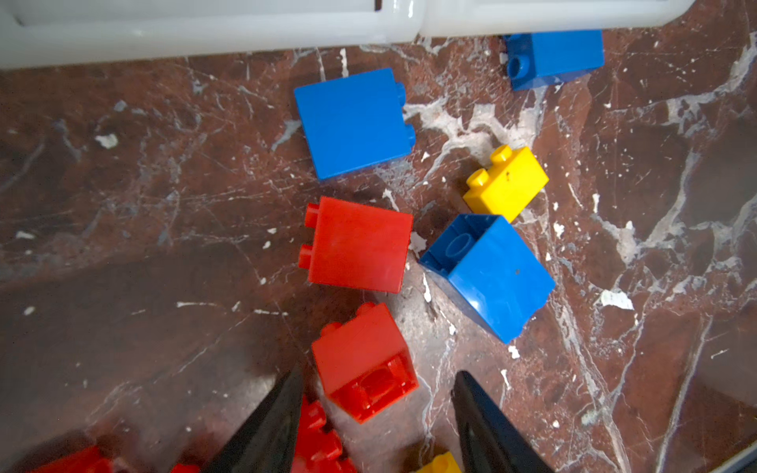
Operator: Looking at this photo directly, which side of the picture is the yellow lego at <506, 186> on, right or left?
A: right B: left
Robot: A
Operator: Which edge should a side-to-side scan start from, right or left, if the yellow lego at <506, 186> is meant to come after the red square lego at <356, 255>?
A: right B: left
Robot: B
